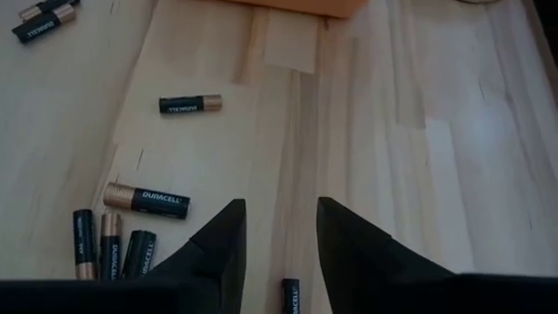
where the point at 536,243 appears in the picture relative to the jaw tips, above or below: Below
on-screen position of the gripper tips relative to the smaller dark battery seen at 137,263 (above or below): Above
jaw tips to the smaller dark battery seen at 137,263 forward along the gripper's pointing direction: 0.045m
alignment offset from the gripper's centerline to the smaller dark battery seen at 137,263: Left by 0.067m; down by 0.059m
